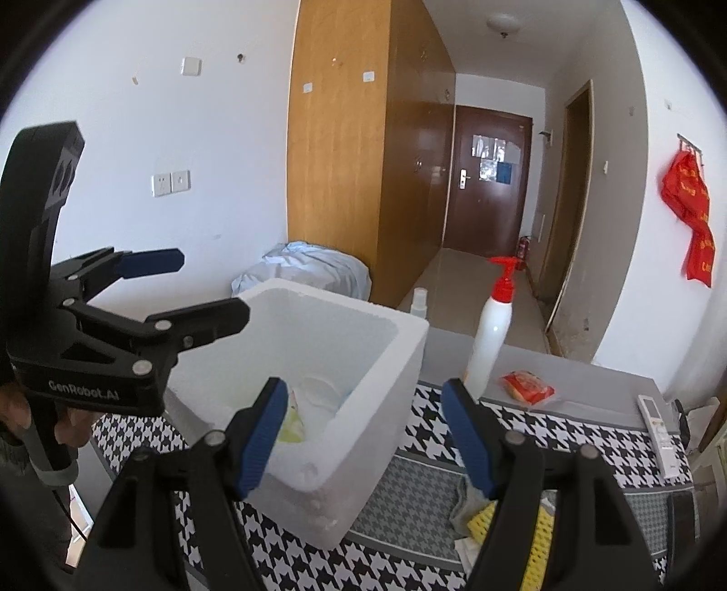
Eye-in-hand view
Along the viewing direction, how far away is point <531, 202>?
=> 295.9 cm
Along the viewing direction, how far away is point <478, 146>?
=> 292.6 cm
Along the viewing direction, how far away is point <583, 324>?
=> 126.3 cm
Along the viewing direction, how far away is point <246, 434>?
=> 7.7 cm
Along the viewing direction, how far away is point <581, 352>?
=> 120.4 cm
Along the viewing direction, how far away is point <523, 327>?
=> 198.3 cm
